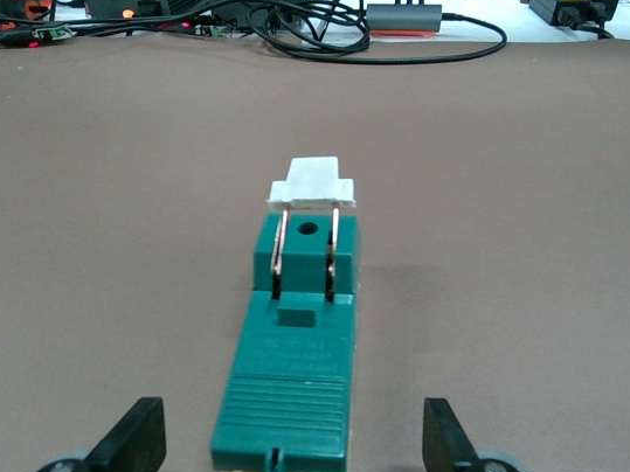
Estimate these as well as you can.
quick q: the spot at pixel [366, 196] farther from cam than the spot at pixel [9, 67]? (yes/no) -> No
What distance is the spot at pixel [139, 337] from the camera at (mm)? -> 214 millimetres
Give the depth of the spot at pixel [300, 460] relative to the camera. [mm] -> 136 millimetres
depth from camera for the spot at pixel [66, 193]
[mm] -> 316 millimetres
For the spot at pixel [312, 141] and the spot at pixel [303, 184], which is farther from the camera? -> The spot at pixel [312, 141]
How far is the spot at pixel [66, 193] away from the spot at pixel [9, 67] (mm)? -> 318 millimetres
